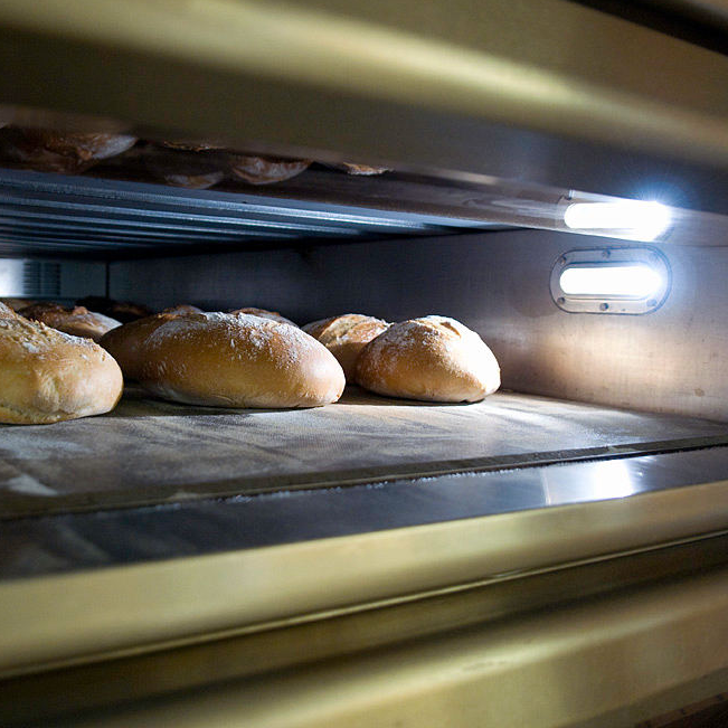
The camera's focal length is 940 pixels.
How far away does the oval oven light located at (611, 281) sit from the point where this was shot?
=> Its depth is about 36.8 inches.
